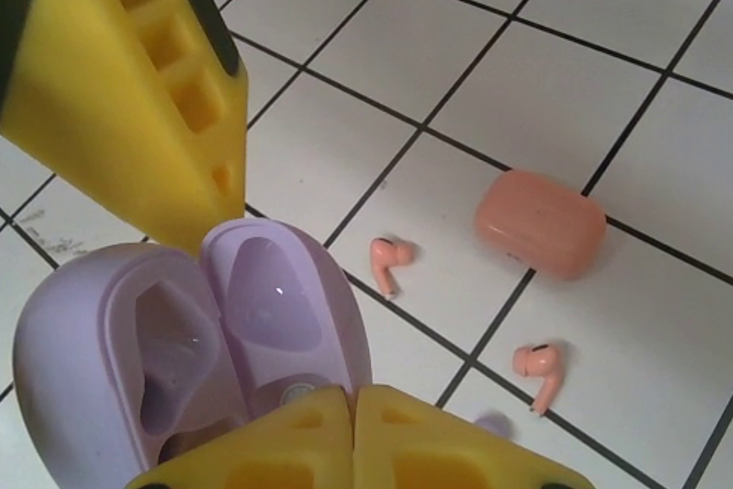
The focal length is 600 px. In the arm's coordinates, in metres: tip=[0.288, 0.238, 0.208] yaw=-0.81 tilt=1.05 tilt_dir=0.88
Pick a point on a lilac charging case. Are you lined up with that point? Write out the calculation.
Lilac charging case: pixel (145, 362)
Where the gripper would land if lowered straight down: (353, 422)
Gap right in the picture ≈ -0.024 m
Gap up in the picture ≈ 0.004 m
Picture right, in the arm's axes = (cos(yaw), sin(yaw)) = (cos(-0.81), sin(-0.81)) = (0.689, -0.724)
Picture up, in the arm's axes = (-sin(yaw), cos(yaw)) = (0.724, 0.689)
Move = gap right × picture right + gap up × picture up = -0.024 × (0.689, -0.724) + 0.004 × (0.724, 0.689) = (-0.014, 0.020) m
New position = tip + move = (0.288, 0.238) + (-0.014, 0.020) = (0.274, 0.258) m
Length of the move = √((-0.014)² + 0.020²) = 0.024 m
Lined up (within 0.02 m)? 0.024 ≥ 0.02, so no
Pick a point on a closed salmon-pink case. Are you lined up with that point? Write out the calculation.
Closed salmon-pink case: pixel (540, 224)
Where the gripper would land if lowered straight down: (353, 422)
Gap right in the picture ≈ 0.059 m
Gap up in the picture ≈ 0.125 m
Picture right, in the arm's axes = (cos(yaw), sin(yaw)) = (cos(-0.81), sin(-0.81)) = (0.689, -0.724)
Picture up, in the arm's axes = (-sin(yaw), cos(yaw)) = (0.724, 0.689)
Move = gap right × picture right + gap up × picture up = 0.059 × (0.689, -0.724) + 0.125 × (0.724, 0.689) = (0.131, 0.043) m
New position = tip + move = (0.288, 0.238) + (0.131, 0.043) = (0.419, 0.281) m
Length of the move = √(0.131² + 0.043²) = 0.138 m
Lined up (within 0.02 m)? 0.138 ≥ 0.02, so no
